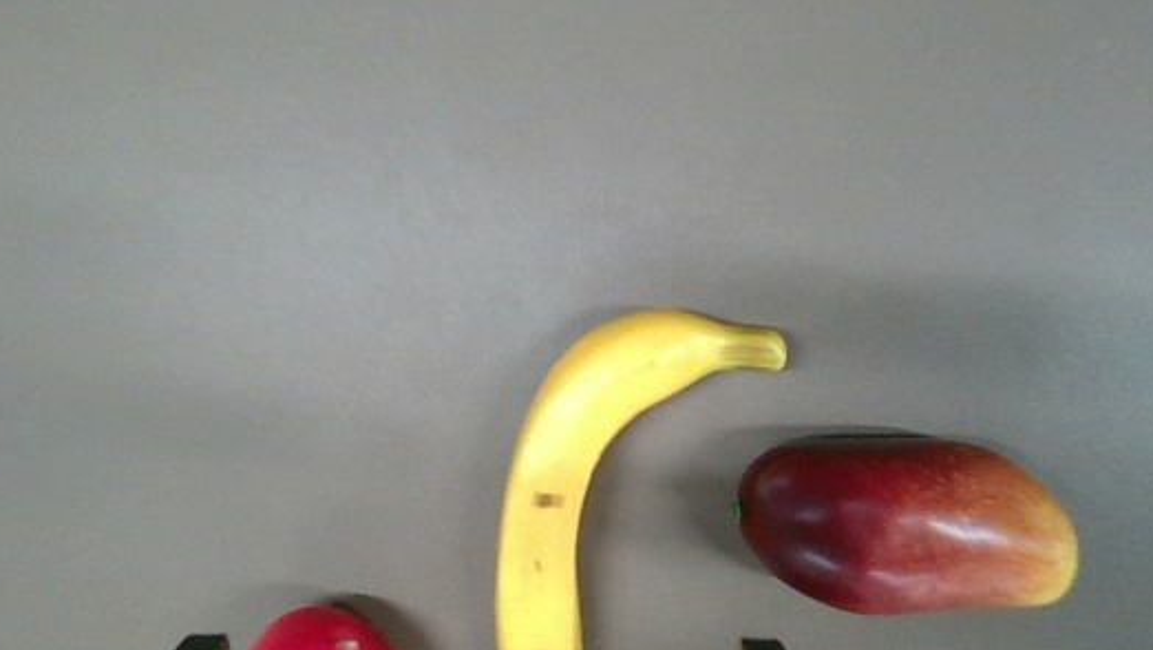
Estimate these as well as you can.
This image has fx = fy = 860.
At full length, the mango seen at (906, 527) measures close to 11.7 cm.
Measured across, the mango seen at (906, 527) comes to 6.4 cm.
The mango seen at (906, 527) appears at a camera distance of 29.7 cm.
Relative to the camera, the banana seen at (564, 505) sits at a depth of 33.5 cm.
